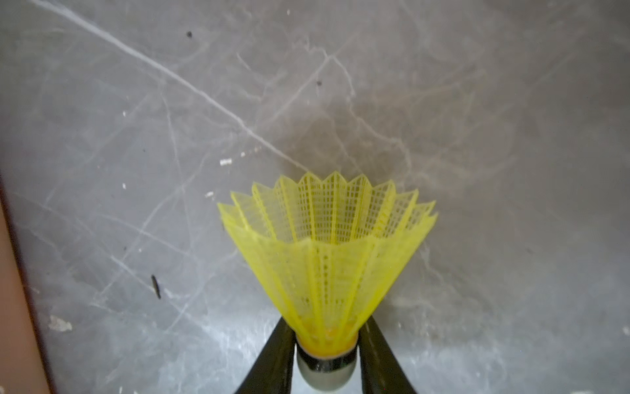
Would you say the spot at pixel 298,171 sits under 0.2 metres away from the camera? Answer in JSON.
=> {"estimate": true}
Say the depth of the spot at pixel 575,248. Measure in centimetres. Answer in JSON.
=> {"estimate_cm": 9.5}
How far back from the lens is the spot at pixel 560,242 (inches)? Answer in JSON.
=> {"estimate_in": 3.8}
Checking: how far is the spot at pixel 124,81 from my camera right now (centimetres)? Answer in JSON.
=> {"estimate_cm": 11.3}
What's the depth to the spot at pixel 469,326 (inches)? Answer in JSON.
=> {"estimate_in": 4.0}
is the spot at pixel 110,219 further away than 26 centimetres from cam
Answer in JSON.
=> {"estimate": false}
